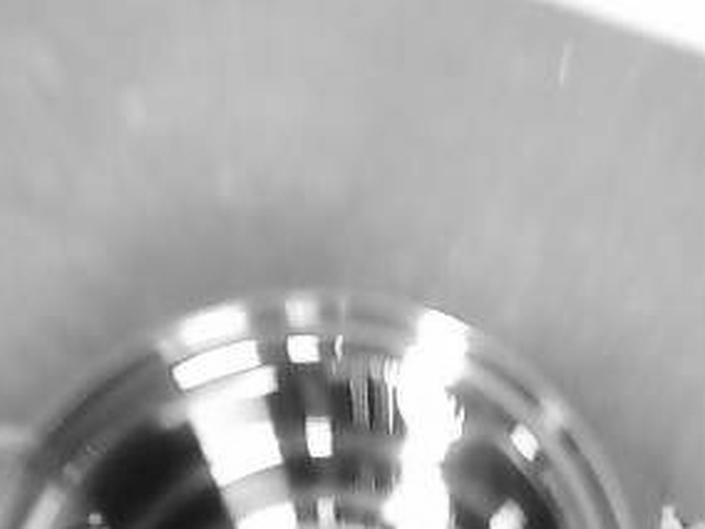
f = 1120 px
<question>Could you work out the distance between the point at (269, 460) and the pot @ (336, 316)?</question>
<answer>The actual distance between the point at (269, 460) and the pot @ (336, 316) is close to 6.8 centimeters.</answer>
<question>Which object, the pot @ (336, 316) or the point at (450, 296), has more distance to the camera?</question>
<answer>Seen from the camera, of the pot @ (336, 316) and the point at (450, 296) the further one is the point at (450, 296).</answer>
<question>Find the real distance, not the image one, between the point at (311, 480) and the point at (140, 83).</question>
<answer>The distance of the point at (311, 480) from the point at (140, 83) is about 33.0 centimeters.</answer>
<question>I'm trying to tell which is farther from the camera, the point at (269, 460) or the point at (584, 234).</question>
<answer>Of the point at (269, 460) and the point at (584, 234), the one farther from the camera is the point at (584, 234).</answer>
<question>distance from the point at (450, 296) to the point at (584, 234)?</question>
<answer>The direct distance between the point at (450, 296) and the point at (584, 234) works out to 8.5 centimeters.</answer>
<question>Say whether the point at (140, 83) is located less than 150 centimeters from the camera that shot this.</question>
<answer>Yes.</answer>
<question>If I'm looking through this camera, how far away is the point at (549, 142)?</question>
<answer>The estimated depth of the point at (549, 142) from the camera is 65.2 centimeters.</answer>
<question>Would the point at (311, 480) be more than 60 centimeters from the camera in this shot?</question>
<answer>No.</answer>
